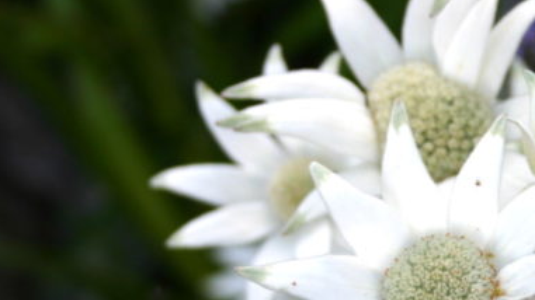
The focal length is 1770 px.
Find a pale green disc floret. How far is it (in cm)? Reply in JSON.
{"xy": [433, 114], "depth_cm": 30.2}
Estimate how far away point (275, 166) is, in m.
0.327
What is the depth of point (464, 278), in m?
0.278
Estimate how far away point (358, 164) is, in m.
0.305
